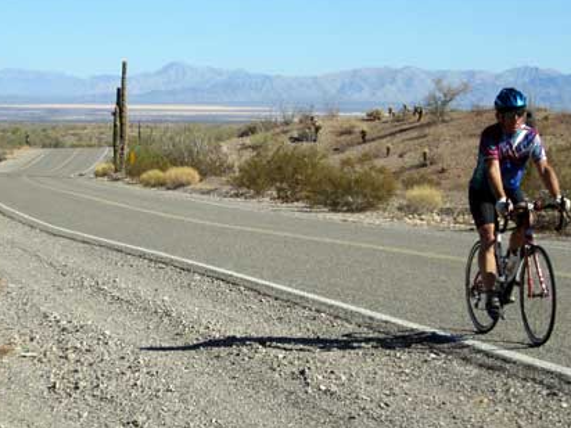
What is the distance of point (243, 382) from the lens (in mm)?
7223

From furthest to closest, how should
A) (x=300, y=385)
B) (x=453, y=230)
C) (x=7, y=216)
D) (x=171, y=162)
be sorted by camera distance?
(x=171, y=162), (x=7, y=216), (x=453, y=230), (x=300, y=385)

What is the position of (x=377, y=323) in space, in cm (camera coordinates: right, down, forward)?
(84, 100, 898)

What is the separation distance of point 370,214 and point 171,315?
14487 millimetres

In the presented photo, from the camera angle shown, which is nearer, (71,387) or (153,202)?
(71,387)

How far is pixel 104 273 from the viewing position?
13.2 metres

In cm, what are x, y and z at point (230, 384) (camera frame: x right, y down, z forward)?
(-40, 125, 721)

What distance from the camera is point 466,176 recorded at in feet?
127

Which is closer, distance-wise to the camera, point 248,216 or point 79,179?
point 248,216

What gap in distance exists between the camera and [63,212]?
24.3 metres

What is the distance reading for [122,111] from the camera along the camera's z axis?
50880mm

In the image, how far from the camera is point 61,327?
9.71 meters

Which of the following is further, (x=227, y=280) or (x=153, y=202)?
(x=153, y=202)

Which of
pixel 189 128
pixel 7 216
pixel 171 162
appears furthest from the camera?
pixel 189 128

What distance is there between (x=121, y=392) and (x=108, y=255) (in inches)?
322

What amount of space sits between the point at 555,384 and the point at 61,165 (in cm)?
6842

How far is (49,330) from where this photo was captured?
31.6 ft

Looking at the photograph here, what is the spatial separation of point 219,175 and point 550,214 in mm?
24622

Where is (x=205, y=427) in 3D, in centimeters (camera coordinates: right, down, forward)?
(-50, 135, 625)

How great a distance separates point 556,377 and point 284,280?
529cm

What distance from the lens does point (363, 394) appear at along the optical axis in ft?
22.1

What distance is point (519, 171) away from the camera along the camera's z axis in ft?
25.5

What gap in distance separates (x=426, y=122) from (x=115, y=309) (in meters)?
43.5
